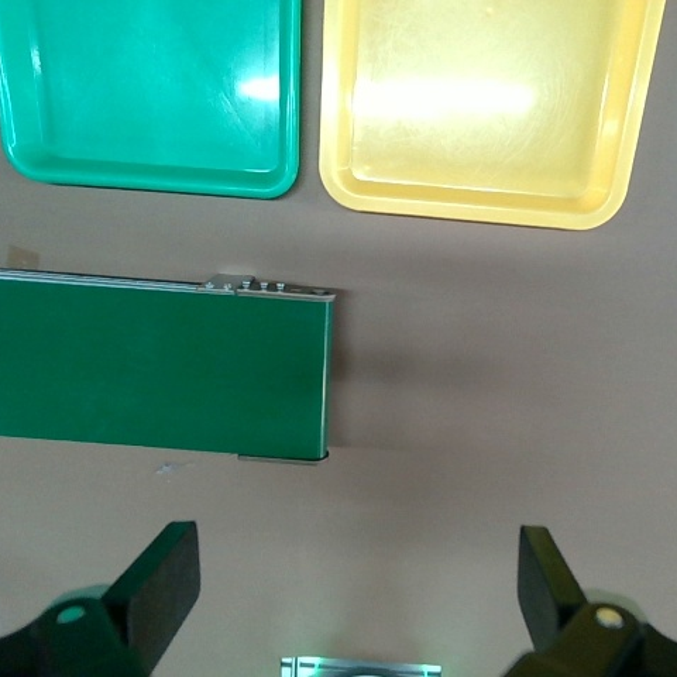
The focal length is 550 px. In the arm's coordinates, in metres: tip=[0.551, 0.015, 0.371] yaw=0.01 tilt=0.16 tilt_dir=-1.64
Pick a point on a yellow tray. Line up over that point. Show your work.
Yellow tray: pixel (488, 99)
Spot straight below the gripper: (389, 295)
Gap right in the picture ≈ 0.087 m
Gap up in the picture ≈ 0.173 m
Picture right, in the arm's axes = (cos(yaw), sin(yaw)) = (cos(0.01), sin(0.01)) = (1.000, 0.010)
Picture up, in the arm's axes = (-sin(yaw), cos(yaw)) = (-0.010, 1.000)
Move = gap right × picture right + gap up × picture up = 0.087 × (1.000, 0.010) + 0.173 × (-0.010, 1.000) = (0.085, 0.174) m
New position = tip + move = (0.551, 0.015) + (0.085, 0.174) = (0.636, 0.189) m
Distance to move = √(0.085² + 0.174²) = 0.194 m
Lined up before the move (within 0.02 m)? 0.194 ≥ 0.02, so no
